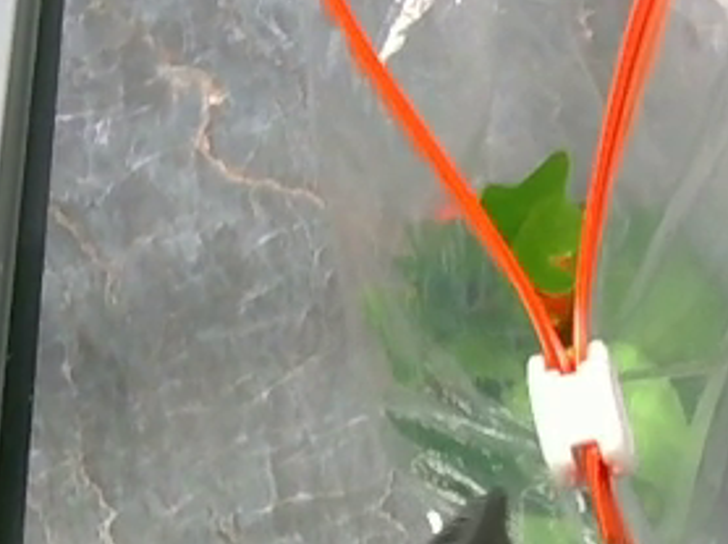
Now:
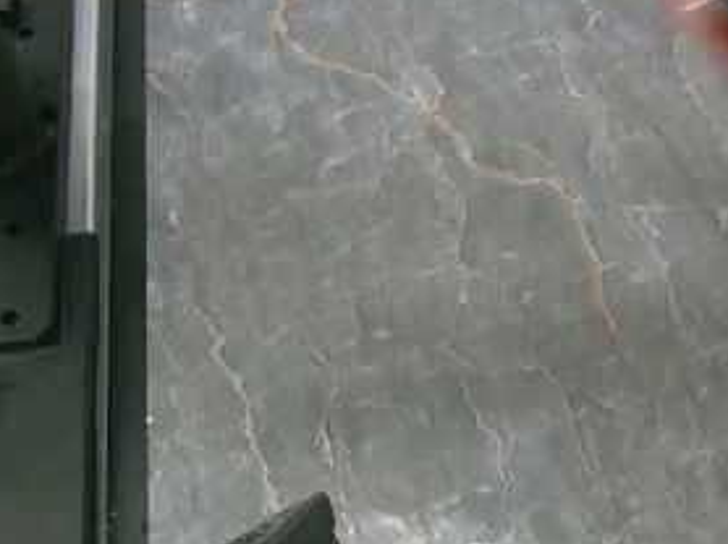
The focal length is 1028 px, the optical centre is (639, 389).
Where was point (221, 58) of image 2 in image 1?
[133, 184]
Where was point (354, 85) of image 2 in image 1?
[282, 203]
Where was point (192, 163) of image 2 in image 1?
[92, 305]
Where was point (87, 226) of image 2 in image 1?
out of view
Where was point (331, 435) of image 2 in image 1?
out of view
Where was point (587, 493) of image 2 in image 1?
out of view
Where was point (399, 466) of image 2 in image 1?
out of view
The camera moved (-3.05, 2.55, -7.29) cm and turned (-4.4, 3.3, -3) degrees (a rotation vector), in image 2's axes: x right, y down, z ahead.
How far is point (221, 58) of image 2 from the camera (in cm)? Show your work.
Match in image 1: (133, 184)
Lens distortion: small
With the camera's turn undone = (133, 184) rotated by (4.4, -3.3, 3) degrees = (60, 63)
Parallax in x = 60 − 221 = -161 px
Pixels from centre = 60 − 639 = -579 px
Depth = (focal length × move right − pixels from centre × move ahead) ÷ parallax = (1028 × (-3.05) − (-579) × (-7.29)) ÷ (-161) = (-3135.4 − 4220.91) ÷ (-161) = -7356.31 ÷ (-161) = 45.7 cm
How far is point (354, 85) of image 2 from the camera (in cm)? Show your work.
Match in image 1: (282, 203)
Lens distortion: small
With the camera's turn undone = (282, 203) rotated by (4.4, -3.3, 3) degrees = (220, 94)
Parallax in x = 220 − 354 = -134 px
Pixels from centre = 220 − 639 = -419 px
Depth = (focal length × move right − pixels from centre × move ahead) ÷ parallax = (1028 × (-3.05) − (-419) × (-7.29)) ÷ (-134) = (-3135.4 − 3054.51) ÷ (-134) = -6189.91 ÷ (-134) = 46.2 cm
